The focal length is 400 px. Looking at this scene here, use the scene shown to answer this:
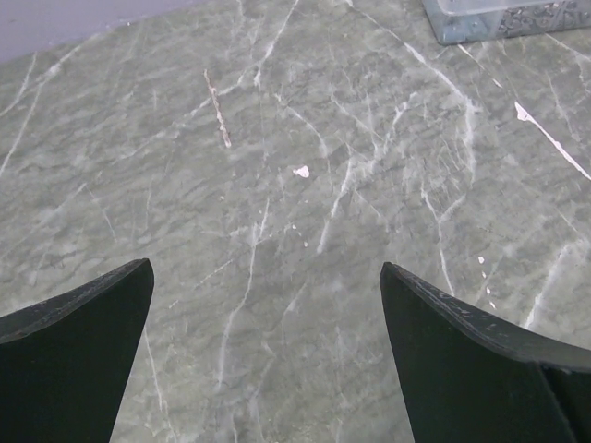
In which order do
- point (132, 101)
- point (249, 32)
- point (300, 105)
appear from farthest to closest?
point (249, 32) > point (132, 101) > point (300, 105)

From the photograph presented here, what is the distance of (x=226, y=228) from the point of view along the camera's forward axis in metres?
0.281

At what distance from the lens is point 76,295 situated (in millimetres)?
101

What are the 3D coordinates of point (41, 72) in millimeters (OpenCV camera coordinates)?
(-261, -153, 397)

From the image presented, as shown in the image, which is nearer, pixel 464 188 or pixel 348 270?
pixel 348 270

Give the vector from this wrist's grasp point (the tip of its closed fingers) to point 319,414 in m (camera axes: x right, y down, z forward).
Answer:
(0.024, 0.086, 0.066)

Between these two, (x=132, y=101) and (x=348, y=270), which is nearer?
(x=348, y=270)

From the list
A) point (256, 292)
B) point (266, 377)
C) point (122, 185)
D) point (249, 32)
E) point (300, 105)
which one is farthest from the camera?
point (249, 32)

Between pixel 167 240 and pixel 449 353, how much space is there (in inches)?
9.00

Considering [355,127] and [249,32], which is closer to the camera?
[355,127]

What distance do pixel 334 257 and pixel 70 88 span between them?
1.021 feet

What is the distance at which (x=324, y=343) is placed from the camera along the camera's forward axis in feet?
0.770

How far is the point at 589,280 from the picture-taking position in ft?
0.793

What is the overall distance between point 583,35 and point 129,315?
42.7 cm

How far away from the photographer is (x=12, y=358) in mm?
71

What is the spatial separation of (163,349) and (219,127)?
0.183 metres

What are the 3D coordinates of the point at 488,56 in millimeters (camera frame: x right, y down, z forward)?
(167, -144, 351)

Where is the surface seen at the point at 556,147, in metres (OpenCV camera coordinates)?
(0.190, -0.054, 0.295)

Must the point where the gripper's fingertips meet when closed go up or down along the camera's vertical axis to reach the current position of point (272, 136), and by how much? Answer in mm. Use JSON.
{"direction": "up", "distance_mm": 87}

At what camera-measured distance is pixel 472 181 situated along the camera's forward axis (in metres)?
0.286

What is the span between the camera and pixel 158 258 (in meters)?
0.273

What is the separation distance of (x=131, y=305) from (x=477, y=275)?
206 millimetres

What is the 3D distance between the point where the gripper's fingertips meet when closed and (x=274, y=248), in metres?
0.121

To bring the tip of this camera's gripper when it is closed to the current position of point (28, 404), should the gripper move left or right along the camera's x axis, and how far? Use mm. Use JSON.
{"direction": "left", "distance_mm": 41}

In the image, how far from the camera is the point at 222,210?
0.290 metres

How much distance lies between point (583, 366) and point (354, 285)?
0.197 meters

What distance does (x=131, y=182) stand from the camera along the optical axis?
1.020 feet
